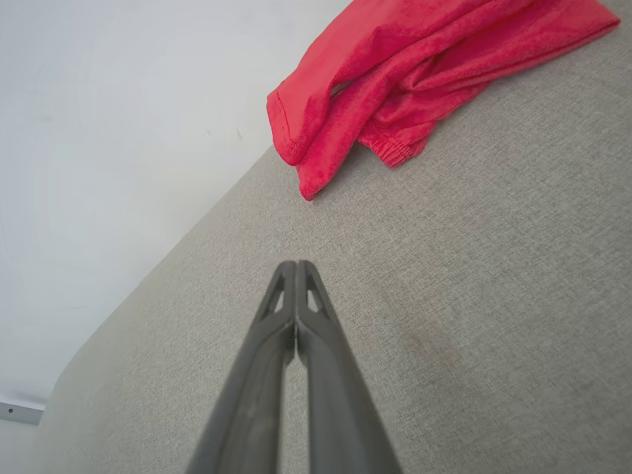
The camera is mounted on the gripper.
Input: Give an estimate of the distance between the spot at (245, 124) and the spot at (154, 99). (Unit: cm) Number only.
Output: 14.5
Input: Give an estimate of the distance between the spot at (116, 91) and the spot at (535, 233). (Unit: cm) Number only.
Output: 56.7
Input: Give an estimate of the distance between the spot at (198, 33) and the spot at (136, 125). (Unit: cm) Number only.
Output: 17.6
